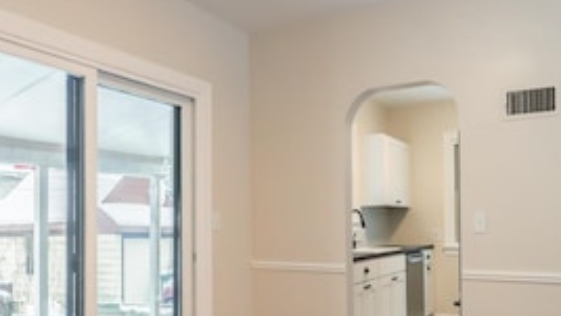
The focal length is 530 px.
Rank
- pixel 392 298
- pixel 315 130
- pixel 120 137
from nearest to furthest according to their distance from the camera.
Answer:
pixel 120 137 → pixel 315 130 → pixel 392 298

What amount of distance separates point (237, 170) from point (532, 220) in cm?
208

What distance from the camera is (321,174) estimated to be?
3.76m

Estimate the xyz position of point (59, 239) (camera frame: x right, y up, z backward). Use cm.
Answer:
(-112, -44, -277)

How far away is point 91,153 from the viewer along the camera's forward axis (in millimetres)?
2896

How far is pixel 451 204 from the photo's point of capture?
6.21m

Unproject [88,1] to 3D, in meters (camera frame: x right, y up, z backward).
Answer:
(-0.98, 0.79, -2.99)

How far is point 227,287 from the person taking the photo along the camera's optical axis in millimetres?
3748

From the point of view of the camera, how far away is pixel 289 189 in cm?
389

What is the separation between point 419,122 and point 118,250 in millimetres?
4542

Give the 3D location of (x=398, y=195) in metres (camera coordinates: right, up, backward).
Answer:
(1.45, -0.48, -6.21)

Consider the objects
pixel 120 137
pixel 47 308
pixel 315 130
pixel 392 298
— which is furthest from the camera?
pixel 392 298

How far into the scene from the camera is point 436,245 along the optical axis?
20.8 ft

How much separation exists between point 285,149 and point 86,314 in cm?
181

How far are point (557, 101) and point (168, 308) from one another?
269 cm

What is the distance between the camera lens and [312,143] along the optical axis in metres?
3.82

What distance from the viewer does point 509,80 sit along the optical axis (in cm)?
308

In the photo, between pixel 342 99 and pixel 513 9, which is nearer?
pixel 513 9

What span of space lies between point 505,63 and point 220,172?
6.56 feet

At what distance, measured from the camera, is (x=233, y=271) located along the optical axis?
383 centimetres

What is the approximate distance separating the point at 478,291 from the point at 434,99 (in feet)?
12.4

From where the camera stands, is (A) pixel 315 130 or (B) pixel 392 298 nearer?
(A) pixel 315 130
